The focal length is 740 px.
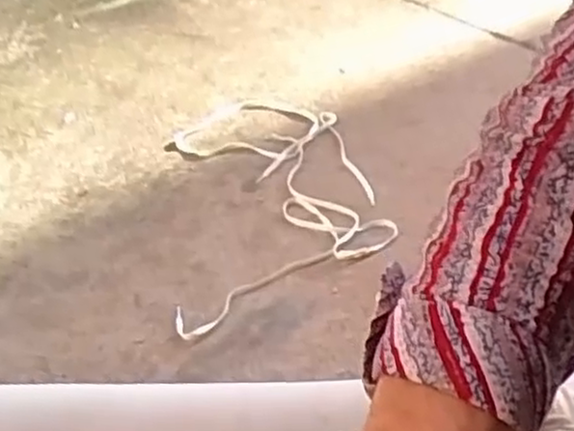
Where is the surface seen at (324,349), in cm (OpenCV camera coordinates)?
(4.6, 16.2, 89.3)

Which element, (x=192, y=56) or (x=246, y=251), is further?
(x=192, y=56)

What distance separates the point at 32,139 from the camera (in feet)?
4.64

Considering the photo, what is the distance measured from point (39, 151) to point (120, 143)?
15.7cm

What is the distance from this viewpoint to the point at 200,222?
113.7cm

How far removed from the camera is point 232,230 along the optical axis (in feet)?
3.67

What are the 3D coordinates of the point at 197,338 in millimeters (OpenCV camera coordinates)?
(-113, 154, 922)

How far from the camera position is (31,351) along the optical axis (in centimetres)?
92.5

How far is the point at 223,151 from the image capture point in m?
1.31

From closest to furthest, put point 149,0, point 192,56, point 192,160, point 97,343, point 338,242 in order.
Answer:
1. point 97,343
2. point 338,242
3. point 192,160
4. point 192,56
5. point 149,0

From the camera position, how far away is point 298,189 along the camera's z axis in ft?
3.87

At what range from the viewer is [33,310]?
99.1 cm

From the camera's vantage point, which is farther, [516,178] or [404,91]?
[404,91]

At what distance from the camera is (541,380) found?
0.24 m

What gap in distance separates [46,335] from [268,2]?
4.233 feet

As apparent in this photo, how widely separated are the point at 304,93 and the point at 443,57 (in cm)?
33.4

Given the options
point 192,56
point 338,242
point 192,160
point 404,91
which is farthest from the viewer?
point 192,56

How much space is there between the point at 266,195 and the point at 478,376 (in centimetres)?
97.0

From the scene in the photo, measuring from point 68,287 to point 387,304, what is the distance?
820 millimetres

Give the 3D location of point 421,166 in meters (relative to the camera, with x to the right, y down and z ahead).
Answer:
(0.218, -0.079, 1.203)

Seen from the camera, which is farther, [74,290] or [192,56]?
[192,56]

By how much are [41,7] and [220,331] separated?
1.50 metres

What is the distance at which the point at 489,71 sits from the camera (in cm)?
147.2
